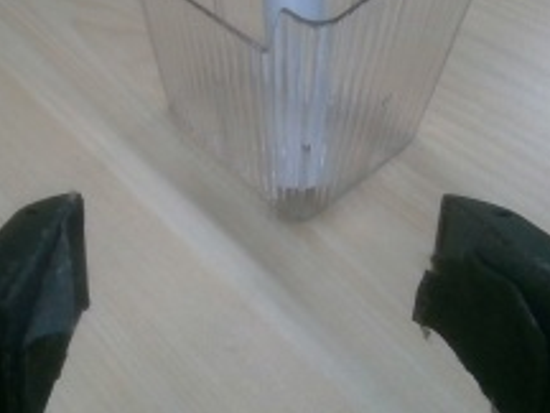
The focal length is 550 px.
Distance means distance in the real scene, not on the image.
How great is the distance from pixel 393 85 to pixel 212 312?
4.29 inches

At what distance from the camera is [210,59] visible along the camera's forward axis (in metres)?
0.205

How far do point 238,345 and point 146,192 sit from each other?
0.083m

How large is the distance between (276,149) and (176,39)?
60 millimetres

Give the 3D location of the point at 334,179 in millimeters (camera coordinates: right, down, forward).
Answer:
(23, -11, 230)

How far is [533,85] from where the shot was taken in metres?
0.294

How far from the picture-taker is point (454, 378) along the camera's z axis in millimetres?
208

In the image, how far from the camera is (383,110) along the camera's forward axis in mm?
215

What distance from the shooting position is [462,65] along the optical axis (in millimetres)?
301

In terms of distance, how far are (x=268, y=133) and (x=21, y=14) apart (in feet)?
0.699

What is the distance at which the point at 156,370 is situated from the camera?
203 millimetres

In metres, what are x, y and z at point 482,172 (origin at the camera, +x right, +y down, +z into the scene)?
(0.092, -0.016, 0.261)

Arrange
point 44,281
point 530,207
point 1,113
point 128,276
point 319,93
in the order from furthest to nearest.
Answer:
point 1,113, point 530,207, point 128,276, point 319,93, point 44,281

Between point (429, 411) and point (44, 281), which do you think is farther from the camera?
point (429, 411)

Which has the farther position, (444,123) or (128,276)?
(444,123)

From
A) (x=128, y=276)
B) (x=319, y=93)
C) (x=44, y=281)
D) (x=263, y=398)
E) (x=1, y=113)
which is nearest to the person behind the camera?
(x=44, y=281)

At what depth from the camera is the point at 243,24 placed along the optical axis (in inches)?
11.00

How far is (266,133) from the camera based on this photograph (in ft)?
0.683

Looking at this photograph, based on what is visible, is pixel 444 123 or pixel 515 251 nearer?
pixel 515 251

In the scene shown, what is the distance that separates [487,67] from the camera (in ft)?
0.985

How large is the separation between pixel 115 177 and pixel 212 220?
53mm

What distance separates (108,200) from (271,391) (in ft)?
0.362

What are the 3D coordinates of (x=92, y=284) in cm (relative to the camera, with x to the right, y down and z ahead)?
(-7.5, 3.2, 22.1)
